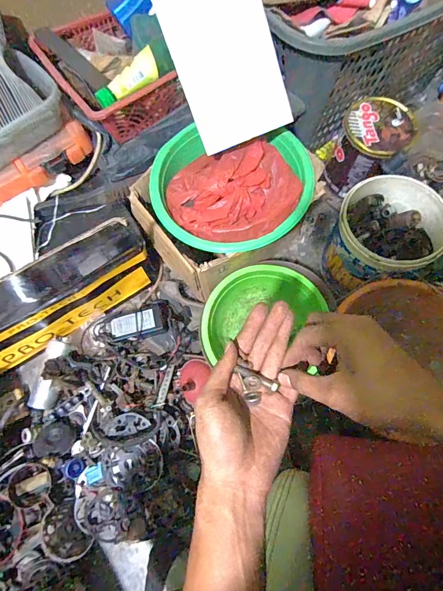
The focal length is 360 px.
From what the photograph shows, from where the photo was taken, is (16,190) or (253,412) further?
(16,190)

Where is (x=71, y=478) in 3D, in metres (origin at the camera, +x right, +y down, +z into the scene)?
(-0.254, 0.309, 0.602)

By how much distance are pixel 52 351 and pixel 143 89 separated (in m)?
0.495

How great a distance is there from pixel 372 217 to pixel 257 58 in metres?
0.336

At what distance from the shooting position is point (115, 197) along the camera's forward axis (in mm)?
649

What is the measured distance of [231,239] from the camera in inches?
22.29

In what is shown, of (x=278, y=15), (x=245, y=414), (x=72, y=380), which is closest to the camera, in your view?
(x=245, y=414)

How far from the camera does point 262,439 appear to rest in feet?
1.030

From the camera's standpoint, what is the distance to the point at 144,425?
2.002 feet

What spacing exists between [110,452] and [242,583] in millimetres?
398

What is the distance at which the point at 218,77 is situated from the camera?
1.833 feet

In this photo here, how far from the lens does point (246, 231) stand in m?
0.562

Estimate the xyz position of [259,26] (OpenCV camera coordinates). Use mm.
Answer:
(57, -400, 529)

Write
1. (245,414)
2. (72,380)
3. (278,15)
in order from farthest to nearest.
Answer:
(72,380) > (278,15) > (245,414)

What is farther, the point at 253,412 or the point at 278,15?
the point at 278,15

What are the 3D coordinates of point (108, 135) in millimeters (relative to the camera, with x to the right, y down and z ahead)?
(-194, -275, 610)

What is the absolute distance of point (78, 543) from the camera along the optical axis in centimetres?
58.2

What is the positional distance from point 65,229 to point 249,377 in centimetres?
45.5

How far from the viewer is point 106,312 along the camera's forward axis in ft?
2.417

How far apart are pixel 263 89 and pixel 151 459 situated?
0.637 meters

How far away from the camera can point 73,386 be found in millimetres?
672

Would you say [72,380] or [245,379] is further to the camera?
[72,380]

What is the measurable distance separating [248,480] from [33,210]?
1.786 ft
